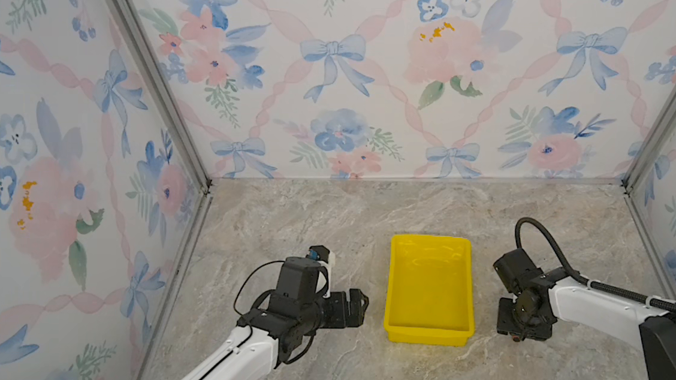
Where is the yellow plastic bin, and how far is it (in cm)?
(429, 303), 99.4 cm
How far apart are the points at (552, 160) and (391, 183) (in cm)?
43.9
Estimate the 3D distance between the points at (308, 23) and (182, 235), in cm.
63.0
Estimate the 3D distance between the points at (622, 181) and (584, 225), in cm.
23.1
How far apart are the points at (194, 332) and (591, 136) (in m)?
1.051
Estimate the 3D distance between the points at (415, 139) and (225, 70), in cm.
47.6
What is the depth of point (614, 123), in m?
1.116
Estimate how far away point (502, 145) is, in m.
1.179
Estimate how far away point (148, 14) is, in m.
0.905
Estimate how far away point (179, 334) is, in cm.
94.7
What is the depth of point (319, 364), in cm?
90.5
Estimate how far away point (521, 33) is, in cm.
95.0
